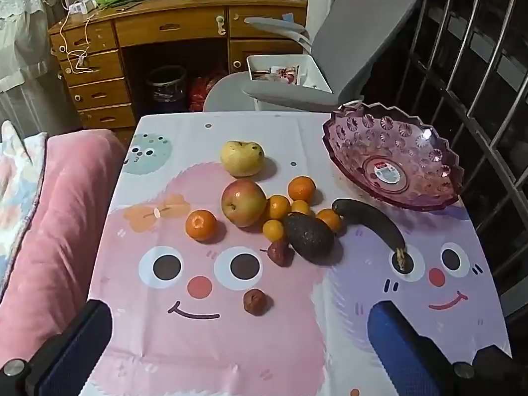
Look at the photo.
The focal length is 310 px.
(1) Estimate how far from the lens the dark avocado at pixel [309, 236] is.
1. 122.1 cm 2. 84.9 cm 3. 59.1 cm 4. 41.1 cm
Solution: 4. 41.1 cm
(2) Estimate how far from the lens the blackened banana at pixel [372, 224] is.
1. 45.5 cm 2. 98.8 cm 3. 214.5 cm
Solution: 1. 45.5 cm
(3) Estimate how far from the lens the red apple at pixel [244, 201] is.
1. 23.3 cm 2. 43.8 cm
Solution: 2. 43.8 cm
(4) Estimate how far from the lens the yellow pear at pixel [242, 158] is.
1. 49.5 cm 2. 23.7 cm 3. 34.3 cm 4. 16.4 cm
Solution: 1. 49.5 cm
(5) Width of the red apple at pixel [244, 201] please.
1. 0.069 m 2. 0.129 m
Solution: 1. 0.069 m
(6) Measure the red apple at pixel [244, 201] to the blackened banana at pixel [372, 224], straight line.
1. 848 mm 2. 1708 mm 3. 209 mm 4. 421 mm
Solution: 3. 209 mm
